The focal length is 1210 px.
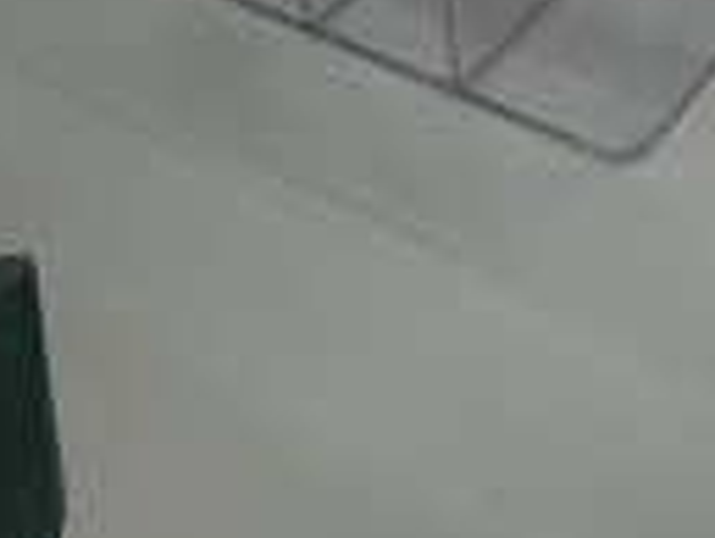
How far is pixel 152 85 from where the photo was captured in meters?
0.275

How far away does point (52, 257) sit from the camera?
24.7 centimetres

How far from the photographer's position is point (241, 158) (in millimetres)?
256

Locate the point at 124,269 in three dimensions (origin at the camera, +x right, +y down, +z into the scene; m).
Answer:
(-0.044, 0.000, 0.242)

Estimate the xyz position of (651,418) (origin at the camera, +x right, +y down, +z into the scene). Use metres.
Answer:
(0.050, 0.025, 0.200)

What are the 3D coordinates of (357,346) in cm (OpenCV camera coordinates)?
(0.1, 1.4, 22.0)

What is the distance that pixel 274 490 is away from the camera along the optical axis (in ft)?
0.672

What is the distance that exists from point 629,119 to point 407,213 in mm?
47

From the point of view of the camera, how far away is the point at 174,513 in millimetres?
206

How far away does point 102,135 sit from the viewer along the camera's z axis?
26.7 centimetres

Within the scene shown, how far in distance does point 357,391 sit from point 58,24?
0.436 feet

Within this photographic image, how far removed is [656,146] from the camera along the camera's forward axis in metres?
0.238

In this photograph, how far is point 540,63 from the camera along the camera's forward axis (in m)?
0.231

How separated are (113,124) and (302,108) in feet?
0.135

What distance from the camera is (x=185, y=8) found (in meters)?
0.292
